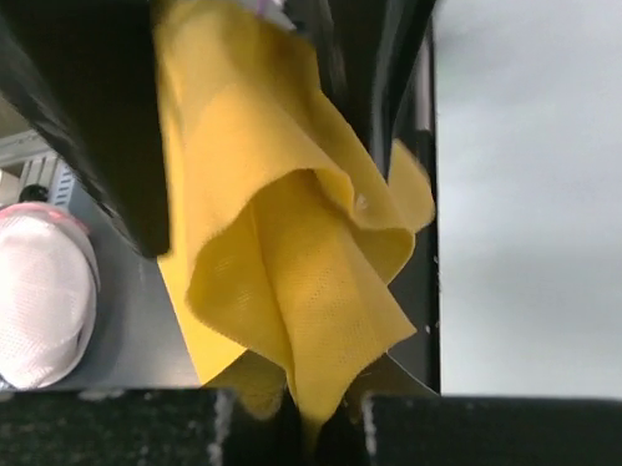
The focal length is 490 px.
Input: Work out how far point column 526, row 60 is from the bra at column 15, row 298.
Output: 54.1 centimetres.
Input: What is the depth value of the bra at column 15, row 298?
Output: 49.9 centimetres.
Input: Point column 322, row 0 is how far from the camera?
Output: 8.1 centimetres.
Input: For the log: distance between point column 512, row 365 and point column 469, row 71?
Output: 25.9 centimetres.
